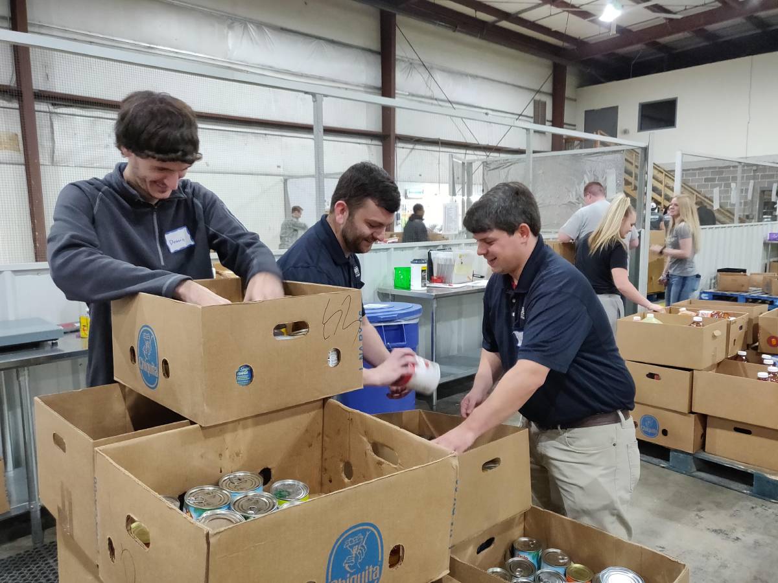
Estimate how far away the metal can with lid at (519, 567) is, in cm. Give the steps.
Edges: (505, 568), (536, 568)
True span ≈ 7.3 cm
Apparent span = 536 − 505 = 31 px
Focal length ≈ 560 px
Distance from the camera = focal length × true span / apparent span = 560 × 7.3 / 31 = 131.9 cm
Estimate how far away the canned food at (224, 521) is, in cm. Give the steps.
Edges: (198, 522), (241, 515)
True span ≈ 7.3 cm
Apparent span = √((241 − 198)² + (522 − 515)²) = 44 px
Distance from the camera = focal length × true span / apparent span = 560 × 7.3 / 44 = 92.9 cm
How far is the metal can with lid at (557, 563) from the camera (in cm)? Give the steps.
Edges: (540, 555), (570, 563)
True span ≈ 7.4 cm
Apparent span = √((570 − 540)² + (563 − 555)²) = 31 px
Distance from the camera = focal length × true span / apparent span = 560 × 7.4 / 31 = 133.7 cm
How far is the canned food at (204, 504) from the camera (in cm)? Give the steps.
Edges: (183, 509), (230, 494)
True span ≈ 8.8 cm
Apparent span = √((230 − 183)² + (509 − 494)²) = 49 px
Distance from the camera = focal length × true span / apparent span = 560 × 8.8 / 49 = 100.6 cm
